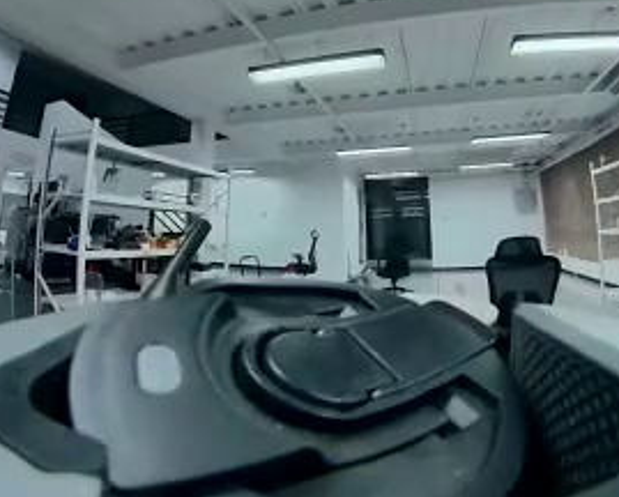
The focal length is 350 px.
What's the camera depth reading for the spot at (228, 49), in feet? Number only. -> 7.5
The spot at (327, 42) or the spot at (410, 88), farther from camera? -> spot at (410, 88)
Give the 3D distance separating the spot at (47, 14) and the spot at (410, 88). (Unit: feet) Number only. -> 11.9
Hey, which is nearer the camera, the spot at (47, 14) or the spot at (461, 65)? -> spot at (47, 14)
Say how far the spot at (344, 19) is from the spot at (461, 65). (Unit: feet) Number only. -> 5.0
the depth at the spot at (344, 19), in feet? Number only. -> 6.5
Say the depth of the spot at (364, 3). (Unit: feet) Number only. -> 6.3
